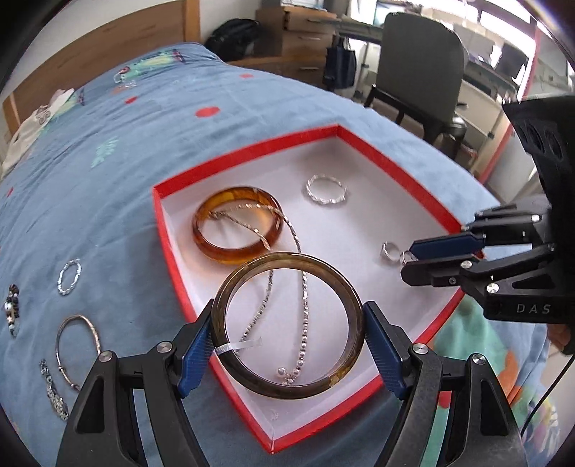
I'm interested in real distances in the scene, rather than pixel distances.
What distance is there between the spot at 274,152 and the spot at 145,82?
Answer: Roughly 837 mm.
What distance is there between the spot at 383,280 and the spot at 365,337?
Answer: Roughly 75 mm.
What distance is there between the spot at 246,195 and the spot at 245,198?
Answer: Roughly 3 mm.
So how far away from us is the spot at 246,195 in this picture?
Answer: Roughly 193 mm.
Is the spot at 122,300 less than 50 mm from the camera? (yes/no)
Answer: No.
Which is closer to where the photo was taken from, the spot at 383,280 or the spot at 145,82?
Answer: The spot at 383,280.
